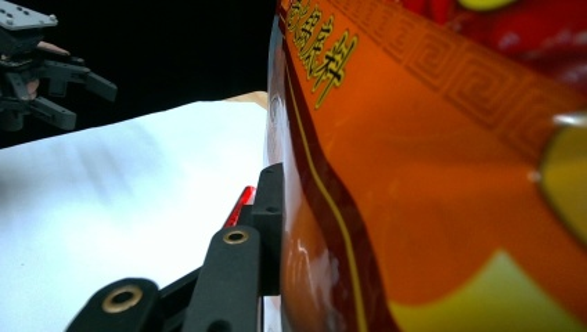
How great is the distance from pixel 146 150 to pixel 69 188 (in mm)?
128

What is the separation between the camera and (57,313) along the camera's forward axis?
302mm

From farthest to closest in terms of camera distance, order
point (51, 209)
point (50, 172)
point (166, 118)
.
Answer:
point (166, 118), point (50, 172), point (51, 209)

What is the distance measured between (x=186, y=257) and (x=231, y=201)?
0.351ft

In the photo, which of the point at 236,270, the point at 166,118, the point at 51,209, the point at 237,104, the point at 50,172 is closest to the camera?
the point at 236,270

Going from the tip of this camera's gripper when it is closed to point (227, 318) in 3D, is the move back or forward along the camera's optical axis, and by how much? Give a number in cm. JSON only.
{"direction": "back", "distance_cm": 5.7}

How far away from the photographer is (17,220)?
0.39 metres

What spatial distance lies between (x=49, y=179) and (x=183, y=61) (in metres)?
0.99

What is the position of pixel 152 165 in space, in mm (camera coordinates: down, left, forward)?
(-1, 230, 493)

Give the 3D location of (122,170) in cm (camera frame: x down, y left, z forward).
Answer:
(0.8, 27.2, 47.7)

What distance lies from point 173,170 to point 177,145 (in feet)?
0.24

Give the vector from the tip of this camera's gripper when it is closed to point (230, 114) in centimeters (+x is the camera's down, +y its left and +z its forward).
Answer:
(-11.8, 14.3, 53.4)

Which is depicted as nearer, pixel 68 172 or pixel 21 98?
pixel 21 98

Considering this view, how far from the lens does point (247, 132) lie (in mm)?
595

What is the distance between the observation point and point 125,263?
35.0 centimetres

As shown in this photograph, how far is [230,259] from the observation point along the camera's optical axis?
0.07 meters

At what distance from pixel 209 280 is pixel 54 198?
477 mm

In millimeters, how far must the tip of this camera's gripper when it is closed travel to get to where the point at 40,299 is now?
363

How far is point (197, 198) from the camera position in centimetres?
44.2

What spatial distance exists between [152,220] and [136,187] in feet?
0.26

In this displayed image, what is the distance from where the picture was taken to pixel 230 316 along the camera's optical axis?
0.06 metres

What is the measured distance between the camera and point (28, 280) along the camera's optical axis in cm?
32.7

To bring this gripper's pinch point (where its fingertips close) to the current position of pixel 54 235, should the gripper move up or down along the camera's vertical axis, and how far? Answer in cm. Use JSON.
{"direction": "down", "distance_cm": 8.1}

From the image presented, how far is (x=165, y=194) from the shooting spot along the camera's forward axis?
443 mm

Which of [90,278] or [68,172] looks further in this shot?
[68,172]

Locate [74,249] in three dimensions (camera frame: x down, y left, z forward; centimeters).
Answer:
(10.1, 26.4, 36.0)

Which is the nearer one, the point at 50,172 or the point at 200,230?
the point at 200,230
